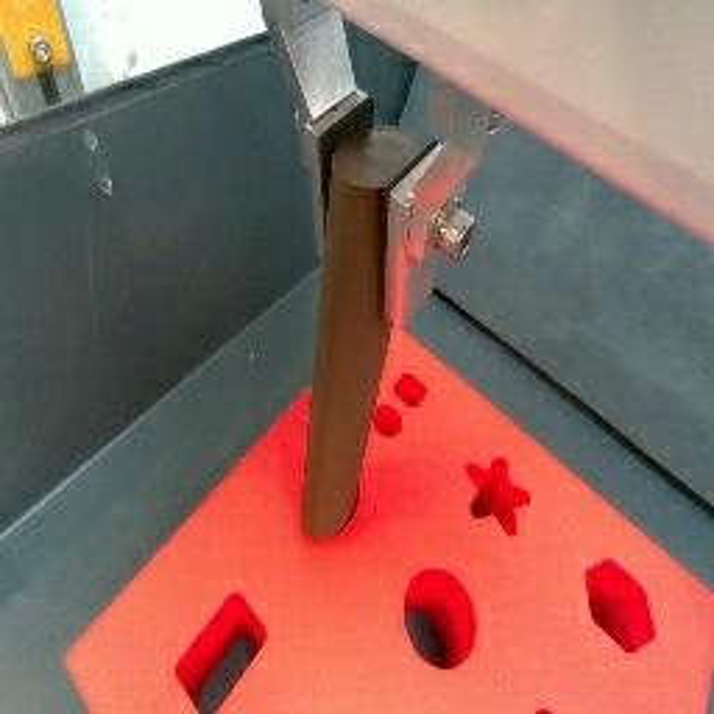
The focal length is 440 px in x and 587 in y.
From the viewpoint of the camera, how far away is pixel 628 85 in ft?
0.206

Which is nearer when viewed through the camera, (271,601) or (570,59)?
(570,59)

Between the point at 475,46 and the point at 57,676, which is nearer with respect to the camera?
the point at 475,46

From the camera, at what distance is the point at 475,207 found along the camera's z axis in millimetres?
384

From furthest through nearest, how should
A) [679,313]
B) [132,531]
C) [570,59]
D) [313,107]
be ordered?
[679,313] → [132,531] → [313,107] → [570,59]

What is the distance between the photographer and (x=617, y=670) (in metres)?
0.203

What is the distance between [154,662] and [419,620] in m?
0.135

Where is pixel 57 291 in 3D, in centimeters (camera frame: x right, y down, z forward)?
(-16.4, -2.8, 24.3)

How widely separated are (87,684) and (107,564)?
0.259 ft

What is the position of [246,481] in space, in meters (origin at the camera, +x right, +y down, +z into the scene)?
(-0.055, 0.050, 0.232)

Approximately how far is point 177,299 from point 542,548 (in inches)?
10.12

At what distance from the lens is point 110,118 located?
24.1 centimetres

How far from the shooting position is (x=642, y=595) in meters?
0.225

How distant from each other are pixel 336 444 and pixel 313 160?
0.082 metres

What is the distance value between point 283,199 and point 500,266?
0.618ft

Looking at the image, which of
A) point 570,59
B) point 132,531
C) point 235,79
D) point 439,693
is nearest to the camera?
point 570,59

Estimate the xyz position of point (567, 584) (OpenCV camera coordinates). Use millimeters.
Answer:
(112, 88, 222)

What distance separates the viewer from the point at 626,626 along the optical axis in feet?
0.756

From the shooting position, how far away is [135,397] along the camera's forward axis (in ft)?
0.971

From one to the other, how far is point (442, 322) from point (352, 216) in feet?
0.926

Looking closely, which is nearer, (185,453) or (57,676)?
(57,676)

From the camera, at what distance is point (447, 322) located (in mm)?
386

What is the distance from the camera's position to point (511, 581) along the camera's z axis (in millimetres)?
220
